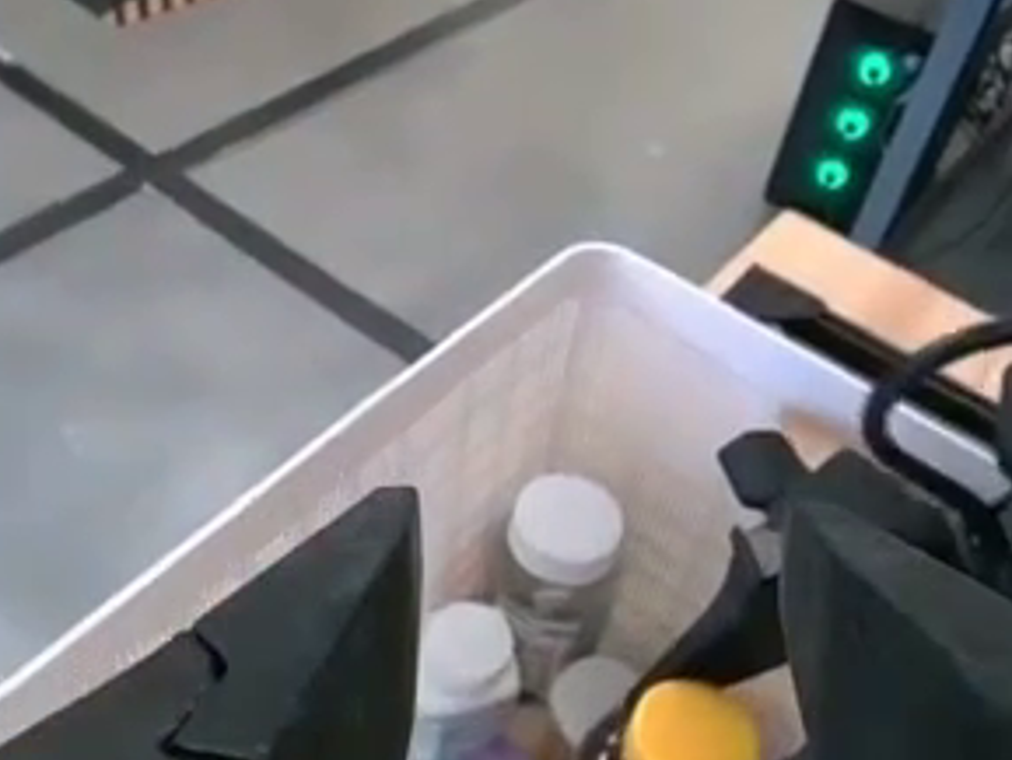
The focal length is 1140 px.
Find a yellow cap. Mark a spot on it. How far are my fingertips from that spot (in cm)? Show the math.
Where the fingertips would meet: pixel (620, 555), depth: about 11.0 cm
Yellow cap: pixel (691, 730), depth: about 39.7 cm
Forward = object depth - fingertip depth = 39.7 - 11.0 = 28.7 cm
Right of the fingertips: about 5.2 cm
Down from the fingertips: about 11.2 cm
Total distance = sqrt(forward^2 + right^2 + down^2) = sqrt(28.7^2 + 5.2^2 + 11.2^2) = 31.2 cm
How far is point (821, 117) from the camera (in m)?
2.298
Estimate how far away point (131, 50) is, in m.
2.477
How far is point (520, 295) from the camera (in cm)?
45.8
